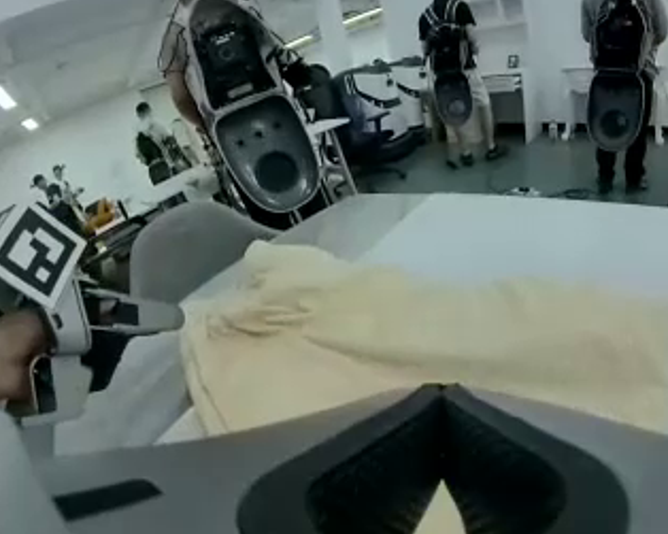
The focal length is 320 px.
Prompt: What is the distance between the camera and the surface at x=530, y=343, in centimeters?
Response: I'd estimate 21.5 cm.

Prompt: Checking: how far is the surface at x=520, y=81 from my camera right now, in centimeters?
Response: 238.9 cm from the camera.

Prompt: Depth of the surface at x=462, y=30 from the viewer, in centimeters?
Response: Maybe 200.5 cm.

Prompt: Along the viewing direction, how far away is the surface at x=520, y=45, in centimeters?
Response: 254.2 cm from the camera.

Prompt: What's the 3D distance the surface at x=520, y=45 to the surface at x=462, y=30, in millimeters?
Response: Just about 1193 mm.

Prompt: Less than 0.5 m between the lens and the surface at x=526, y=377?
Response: Yes.

